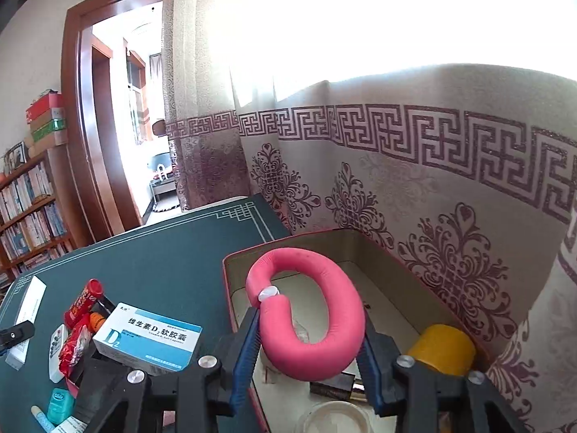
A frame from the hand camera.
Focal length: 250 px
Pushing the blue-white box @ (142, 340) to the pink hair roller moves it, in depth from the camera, closer
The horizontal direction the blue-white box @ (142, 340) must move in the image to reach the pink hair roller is right.
